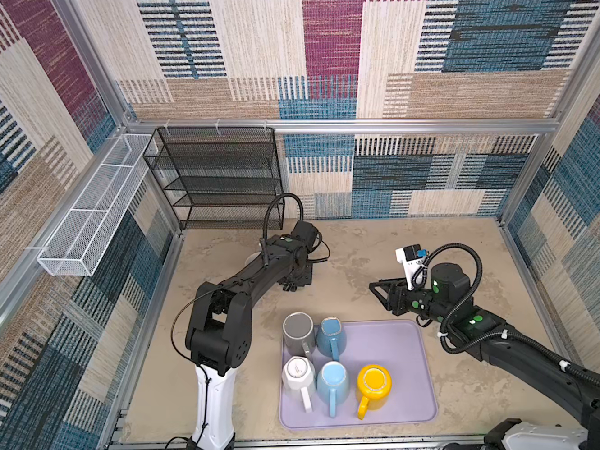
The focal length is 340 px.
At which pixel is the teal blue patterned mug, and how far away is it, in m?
(331, 339), 0.848 m
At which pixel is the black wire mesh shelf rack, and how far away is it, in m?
(213, 177), 1.122 m
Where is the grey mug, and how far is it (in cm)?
(298, 328), 84.6 cm
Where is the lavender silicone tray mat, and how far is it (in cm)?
(384, 376), 78.2 cm
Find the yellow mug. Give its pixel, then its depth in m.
(375, 382), 0.771 m
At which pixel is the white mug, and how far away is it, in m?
(298, 378), 0.769 m
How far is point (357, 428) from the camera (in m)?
0.80
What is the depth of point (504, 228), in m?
1.26
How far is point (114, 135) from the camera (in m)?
0.91
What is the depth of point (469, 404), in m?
0.83
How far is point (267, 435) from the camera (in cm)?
80.1
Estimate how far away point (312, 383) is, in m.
0.80
